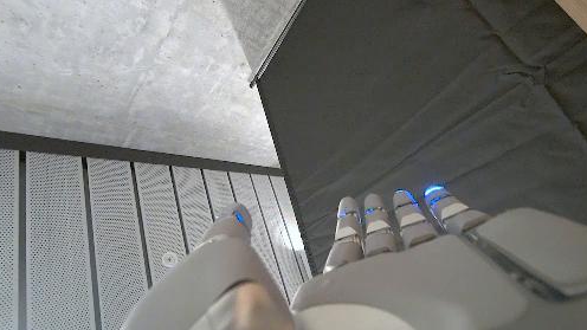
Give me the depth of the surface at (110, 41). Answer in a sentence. It's about 99.3 centimetres away.
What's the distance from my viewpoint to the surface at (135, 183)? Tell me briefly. Estimated at 138.5 centimetres.
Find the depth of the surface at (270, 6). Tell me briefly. About 109.4 centimetres from the camera.
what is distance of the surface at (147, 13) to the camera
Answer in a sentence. The camera is 96.1 centimetres from the surface at (147, 13).
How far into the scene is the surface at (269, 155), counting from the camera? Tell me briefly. Around 202.8 centimetres.
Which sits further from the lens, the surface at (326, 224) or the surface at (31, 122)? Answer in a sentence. The surface at (31, 122) is farther.
